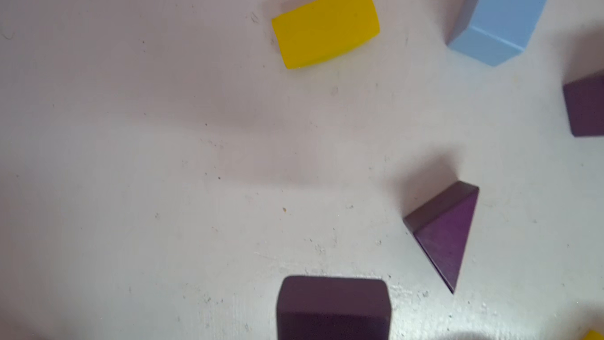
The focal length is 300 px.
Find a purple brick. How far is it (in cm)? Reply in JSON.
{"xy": [439, 222], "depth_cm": 15.9}
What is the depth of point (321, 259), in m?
0.196
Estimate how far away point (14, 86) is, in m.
0.184
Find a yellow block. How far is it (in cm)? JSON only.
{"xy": [329, 26], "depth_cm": 15.7}
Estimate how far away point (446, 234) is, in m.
0.160
